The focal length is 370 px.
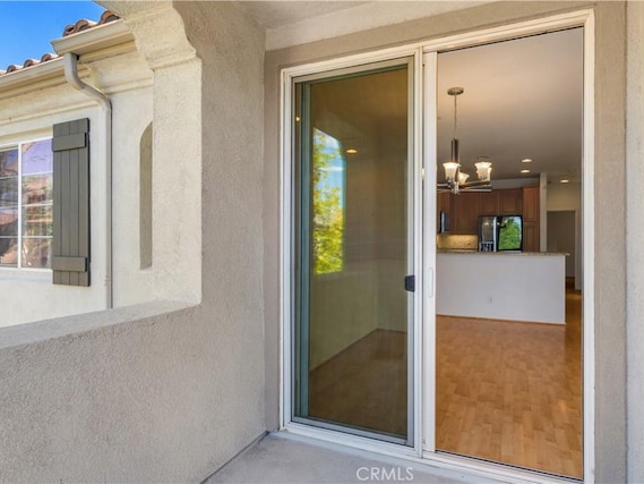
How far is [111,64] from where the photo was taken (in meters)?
2.89

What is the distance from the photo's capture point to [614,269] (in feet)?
5.36

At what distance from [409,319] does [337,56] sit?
1549 millimetres

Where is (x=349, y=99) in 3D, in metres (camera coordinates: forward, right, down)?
(2.21, 0.16, -0.85)

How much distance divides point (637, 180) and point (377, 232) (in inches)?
47.6

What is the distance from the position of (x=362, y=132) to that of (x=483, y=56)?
137 centimetres

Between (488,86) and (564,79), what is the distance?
1.99ft

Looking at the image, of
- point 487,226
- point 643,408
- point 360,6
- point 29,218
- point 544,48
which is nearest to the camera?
point 643,408

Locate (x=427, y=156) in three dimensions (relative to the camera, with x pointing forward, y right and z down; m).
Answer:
(1.99, 0.57, -0.46)

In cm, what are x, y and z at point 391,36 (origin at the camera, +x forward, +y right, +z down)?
(202, 38, -112)

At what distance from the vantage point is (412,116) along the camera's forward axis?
2.01 m

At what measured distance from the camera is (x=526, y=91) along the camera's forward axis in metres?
3.41

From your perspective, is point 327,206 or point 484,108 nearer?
point 327,206

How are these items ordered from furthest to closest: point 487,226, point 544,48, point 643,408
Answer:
point 487,226 → point 544,48 → point 643,408

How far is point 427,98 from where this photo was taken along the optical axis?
199cm

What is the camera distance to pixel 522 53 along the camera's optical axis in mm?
2713

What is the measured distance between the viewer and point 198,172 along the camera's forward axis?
186cm

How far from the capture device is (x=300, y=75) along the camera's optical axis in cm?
230

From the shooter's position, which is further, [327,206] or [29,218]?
[29,218]

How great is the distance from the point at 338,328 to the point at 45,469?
1.46 meters

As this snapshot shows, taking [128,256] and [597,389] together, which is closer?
[597,389]

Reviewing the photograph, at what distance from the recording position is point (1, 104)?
11.7 ft

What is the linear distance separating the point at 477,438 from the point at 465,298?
3731 mm
